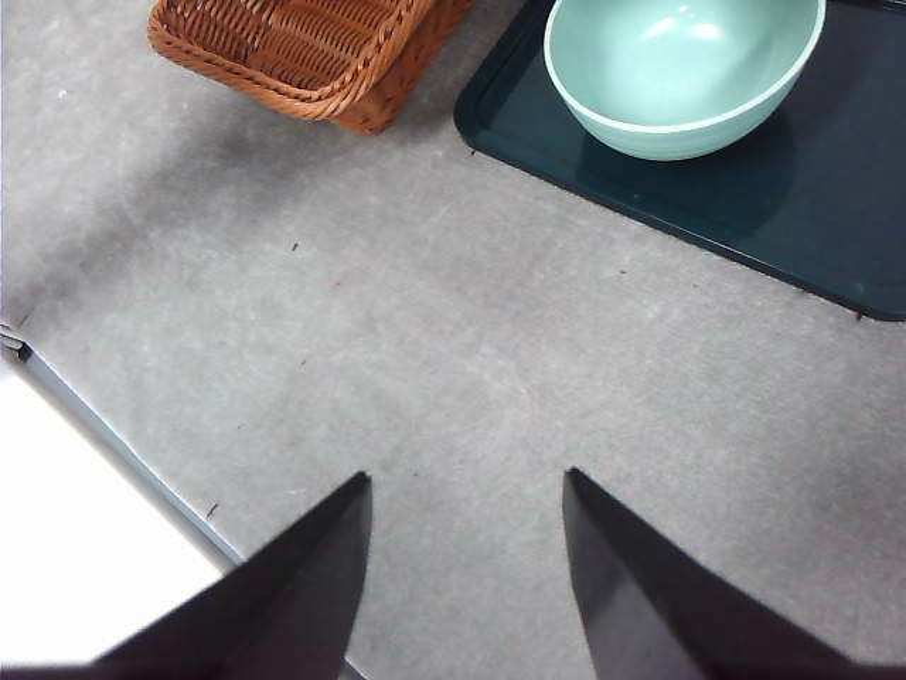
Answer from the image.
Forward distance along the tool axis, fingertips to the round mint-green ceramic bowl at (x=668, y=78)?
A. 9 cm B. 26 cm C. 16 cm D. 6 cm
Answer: B
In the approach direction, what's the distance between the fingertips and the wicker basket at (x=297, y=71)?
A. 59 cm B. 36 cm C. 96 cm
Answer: B
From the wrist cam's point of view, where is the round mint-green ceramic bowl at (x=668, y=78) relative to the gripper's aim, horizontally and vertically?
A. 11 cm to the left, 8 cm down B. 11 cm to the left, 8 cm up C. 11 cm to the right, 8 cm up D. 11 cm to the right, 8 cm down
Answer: C
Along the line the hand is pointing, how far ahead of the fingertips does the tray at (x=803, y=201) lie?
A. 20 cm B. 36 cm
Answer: A
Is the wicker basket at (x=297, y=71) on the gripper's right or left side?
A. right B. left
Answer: B
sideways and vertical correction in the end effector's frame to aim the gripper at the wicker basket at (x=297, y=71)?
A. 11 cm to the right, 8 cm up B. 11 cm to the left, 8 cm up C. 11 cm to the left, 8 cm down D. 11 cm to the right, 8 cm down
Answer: B
